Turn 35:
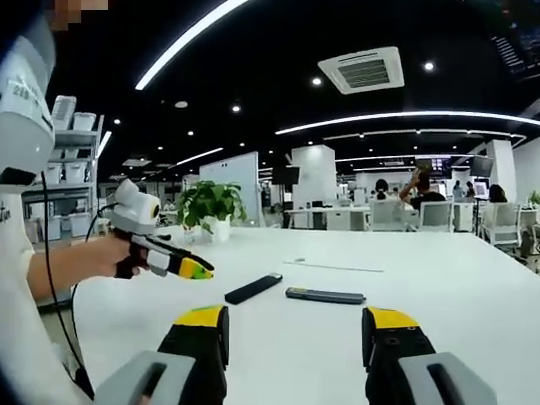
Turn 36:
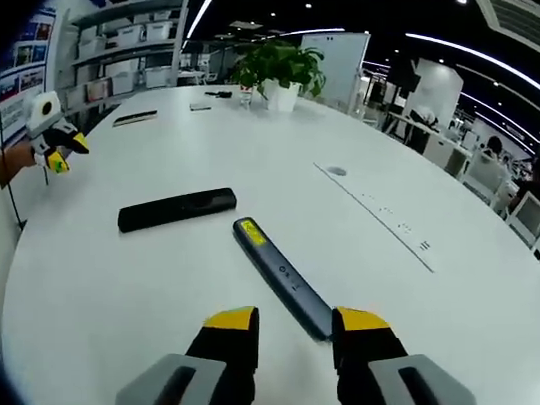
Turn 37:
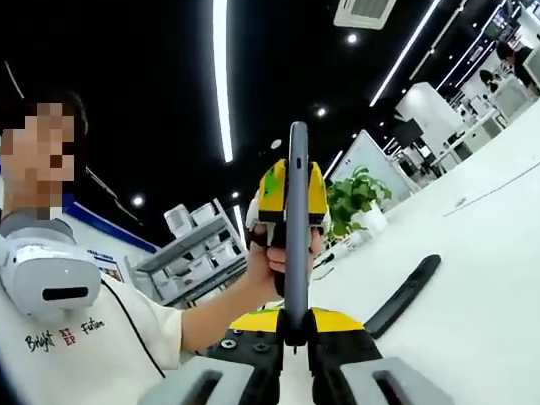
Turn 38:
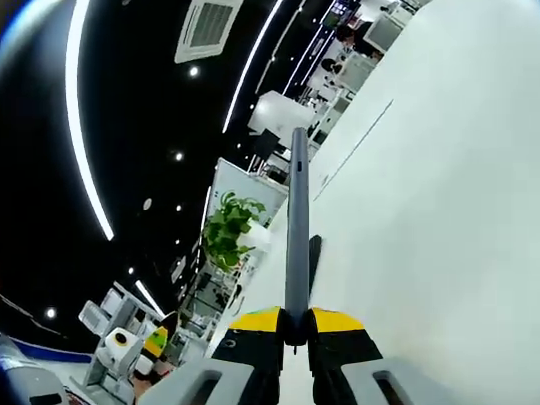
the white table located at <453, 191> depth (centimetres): 9.5
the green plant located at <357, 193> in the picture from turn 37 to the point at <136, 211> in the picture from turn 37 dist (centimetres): 376.0
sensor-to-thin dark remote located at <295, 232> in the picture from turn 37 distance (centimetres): 12.3
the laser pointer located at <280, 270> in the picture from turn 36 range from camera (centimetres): 17.7
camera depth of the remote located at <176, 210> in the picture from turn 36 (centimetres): 22.4
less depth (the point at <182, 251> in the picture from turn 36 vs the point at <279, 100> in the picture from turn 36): point at <182, 251> in the picture from turn 36
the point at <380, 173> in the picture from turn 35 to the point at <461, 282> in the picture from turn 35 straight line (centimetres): 565.2
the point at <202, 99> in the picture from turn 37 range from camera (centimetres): 238.5
